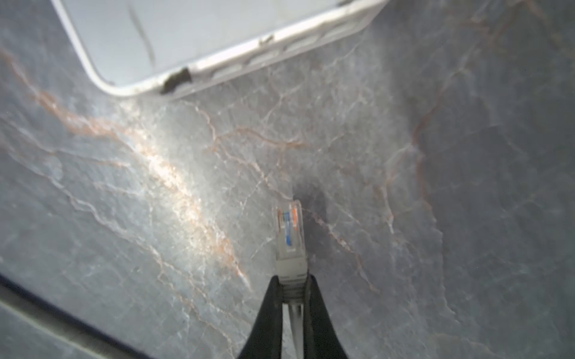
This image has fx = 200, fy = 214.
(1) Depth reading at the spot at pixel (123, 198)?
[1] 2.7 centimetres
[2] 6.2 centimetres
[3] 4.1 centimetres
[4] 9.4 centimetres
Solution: 4
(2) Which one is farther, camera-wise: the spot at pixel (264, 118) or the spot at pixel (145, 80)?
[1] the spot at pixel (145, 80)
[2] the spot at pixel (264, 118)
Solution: 2
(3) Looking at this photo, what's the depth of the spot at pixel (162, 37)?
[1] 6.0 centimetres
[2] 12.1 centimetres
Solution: 1
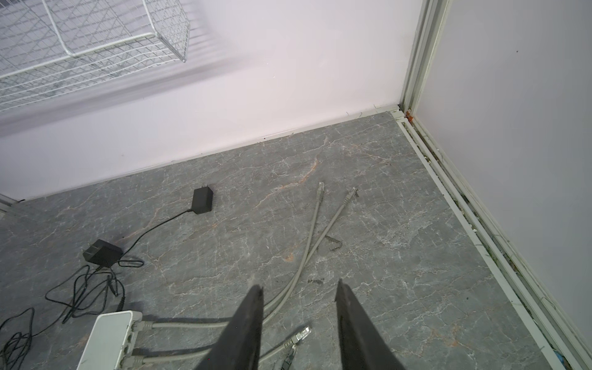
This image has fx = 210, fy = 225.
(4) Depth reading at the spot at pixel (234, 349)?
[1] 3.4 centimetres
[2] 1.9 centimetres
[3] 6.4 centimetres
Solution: 3
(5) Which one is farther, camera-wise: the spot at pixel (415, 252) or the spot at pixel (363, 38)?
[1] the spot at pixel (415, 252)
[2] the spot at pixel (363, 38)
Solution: 2
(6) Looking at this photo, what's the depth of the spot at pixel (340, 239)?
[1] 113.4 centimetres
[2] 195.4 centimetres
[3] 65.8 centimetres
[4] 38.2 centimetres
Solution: 4
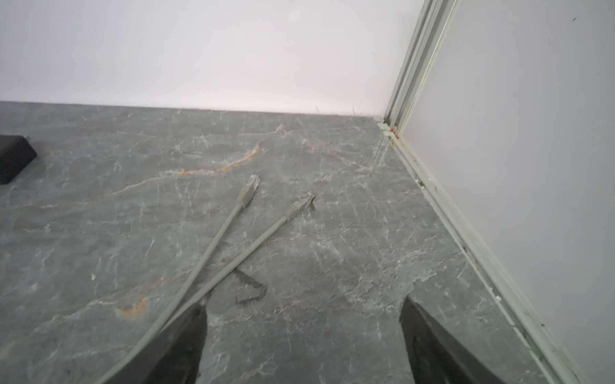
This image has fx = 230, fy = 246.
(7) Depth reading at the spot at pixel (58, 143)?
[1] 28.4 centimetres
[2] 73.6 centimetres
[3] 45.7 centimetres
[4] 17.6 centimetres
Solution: 1
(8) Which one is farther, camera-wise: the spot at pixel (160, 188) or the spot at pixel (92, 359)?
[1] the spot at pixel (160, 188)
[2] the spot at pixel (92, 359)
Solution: 1
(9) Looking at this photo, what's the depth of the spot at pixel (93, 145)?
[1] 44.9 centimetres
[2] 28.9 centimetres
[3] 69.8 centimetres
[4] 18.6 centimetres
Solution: 2
